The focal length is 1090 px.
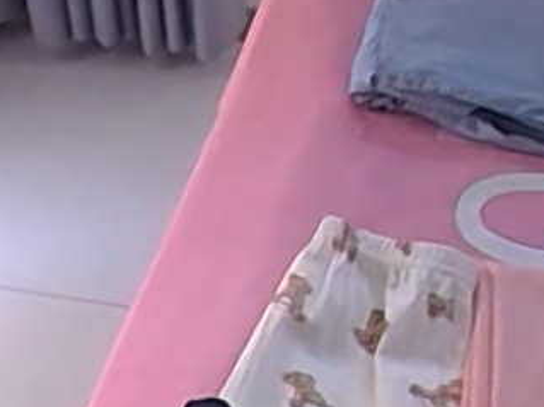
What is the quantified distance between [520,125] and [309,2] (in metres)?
0.22

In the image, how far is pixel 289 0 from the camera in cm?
91.9

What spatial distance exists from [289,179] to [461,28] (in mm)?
215

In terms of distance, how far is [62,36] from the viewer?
174.1 cm

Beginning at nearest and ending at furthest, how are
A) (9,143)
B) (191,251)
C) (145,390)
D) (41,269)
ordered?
(145,390), (191,251), (41,269), (9,143)

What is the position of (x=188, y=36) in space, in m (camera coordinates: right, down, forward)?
(-0.135, -0.269, 1.774)

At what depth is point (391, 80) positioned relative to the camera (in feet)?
2.70

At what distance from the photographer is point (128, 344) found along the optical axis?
0.65 metres

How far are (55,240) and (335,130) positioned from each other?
0.66 meters

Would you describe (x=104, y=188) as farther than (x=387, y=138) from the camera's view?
Yes

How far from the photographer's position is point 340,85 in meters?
0.86

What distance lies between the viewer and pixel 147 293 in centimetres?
68.3

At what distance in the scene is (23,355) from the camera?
56.53 inches

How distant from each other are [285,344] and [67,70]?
3.703 ft

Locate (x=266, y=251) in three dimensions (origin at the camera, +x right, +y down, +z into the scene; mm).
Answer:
(-3, 31, 705)

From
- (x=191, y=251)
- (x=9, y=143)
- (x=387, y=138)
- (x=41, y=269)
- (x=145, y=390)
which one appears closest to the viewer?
(x=145, y=390)

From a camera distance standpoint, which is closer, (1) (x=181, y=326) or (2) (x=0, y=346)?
(1) (x=181, y=326)

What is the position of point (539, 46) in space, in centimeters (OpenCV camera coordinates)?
(20.1, -11.7, 84.9)

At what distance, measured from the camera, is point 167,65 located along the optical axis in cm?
169.4

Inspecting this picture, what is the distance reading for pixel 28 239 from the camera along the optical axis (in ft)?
4.69

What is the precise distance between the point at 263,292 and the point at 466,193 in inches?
7.43

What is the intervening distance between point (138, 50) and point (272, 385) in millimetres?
1162

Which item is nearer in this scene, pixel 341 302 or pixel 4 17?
pixel 341 302
